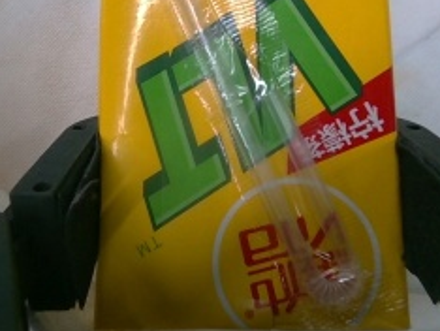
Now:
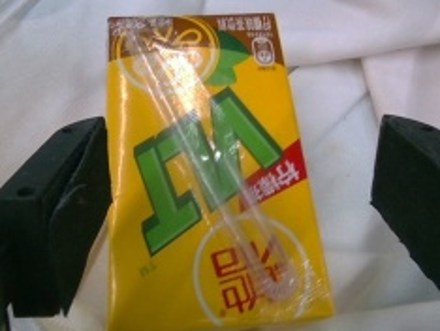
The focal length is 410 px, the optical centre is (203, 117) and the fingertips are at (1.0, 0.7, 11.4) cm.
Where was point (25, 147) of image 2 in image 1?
[10, 36]
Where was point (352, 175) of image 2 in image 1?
[422, 116]
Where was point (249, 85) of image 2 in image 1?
out of view
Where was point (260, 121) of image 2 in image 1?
[332, 36]
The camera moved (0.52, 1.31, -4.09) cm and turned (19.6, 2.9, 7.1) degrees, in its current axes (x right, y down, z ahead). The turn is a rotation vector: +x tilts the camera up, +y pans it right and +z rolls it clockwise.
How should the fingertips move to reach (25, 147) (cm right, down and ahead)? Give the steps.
In image 1: (10, 36)
Lens distortion: small
Without the rotation = (10, 36) rotated by (-19.6, -2.9, -7.1) degrees = (-16, 204)
Parallax in y = 204 - 147 = 57 px
Pixels from centre = 204 - 117 = 87 px
Depth = (focal length · move down - pixels from centre · move ahead) / parallax = (410 · 1.31 - 87 · (-4.09)) / 57 = (537.1 - (-355.83)) / 57 = 892.93 / 57 = 15.7 cm
Right of the camera = (x - centre x) · depth / focal length = (25 - 203) · 15.7 / 410 = -6.8 cm
Down from the camera = (y - centre y) · depth / focal length = (147 - 117) · 15.7 / 410 = 1.1 cm
Offset = (right, down, depth) - fingertips = (-6.8, 1.1, 15.7) - (1.0, 0.7, 11.4) = (-7.8, 0.4, 4.3) cm
If I closed now, would that point be between the fingertips? no
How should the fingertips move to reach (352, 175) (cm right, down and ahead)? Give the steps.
In image 1: (422, 116)
Lens distortion: small
Without the rotation = (422, 116) rotated by (-19.6, -2.9, -7.1) degrees = (413, 232)
Parallax in x = 413 - 352 = 61 px
Pixels from centre = 413 - 203 = 210 px
Depth = (focal length · move right - pixels from centre · move ahead) / parallax = (410 · 0.52 - 210 · (-4.09)) / 61 = (213.2 - (-858.9)) / 61 = 1072.1 / 61 = 17.6 cm
Right of the camera = (x - centre x) · depth / focal length = (352 - 203) · 17.6 / 410 = 6.4 cm
Down from the camera = (y - centre y) · depth / focal length = (175 - 117) · 17.6 / 410 = 2.5 cm
Offset = (right, down, depth) - fingertips = (6.4, 2.5, 17.6) - (1.0, 0.7, 11.4) = (5.4, 1.8, 6.2) cm
If I closed now, would that point be between the fingertips? no
